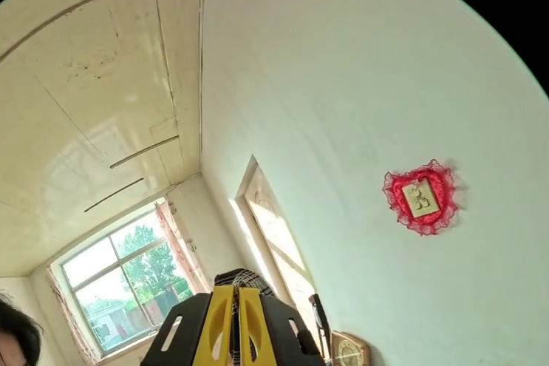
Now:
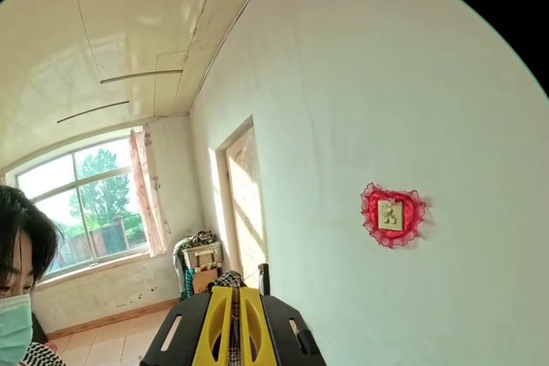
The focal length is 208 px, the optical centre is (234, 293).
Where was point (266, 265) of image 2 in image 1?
[316, 295]
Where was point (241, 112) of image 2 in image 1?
[242, 154]
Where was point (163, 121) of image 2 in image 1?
[181, 187]
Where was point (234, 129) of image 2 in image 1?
[243, 173]
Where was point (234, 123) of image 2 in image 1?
[240, 167]
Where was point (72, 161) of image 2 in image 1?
[110, 243]
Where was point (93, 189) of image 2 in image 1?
[140, 263]
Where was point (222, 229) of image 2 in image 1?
[265, 272]
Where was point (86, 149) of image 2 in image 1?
[120, 230]
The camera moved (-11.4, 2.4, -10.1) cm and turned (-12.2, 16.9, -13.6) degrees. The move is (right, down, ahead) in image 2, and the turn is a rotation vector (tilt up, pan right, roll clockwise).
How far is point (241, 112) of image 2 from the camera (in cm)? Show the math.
Match in image 1: (242, 154)
Lens distortion: too large to triangulate
Depth by eye ≈ 160.5 cm
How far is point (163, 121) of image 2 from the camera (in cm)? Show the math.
Match in image 1: (181, 187)
Lens distortion: too large to triangulate
Depth by eye ≈ 297.7 cm
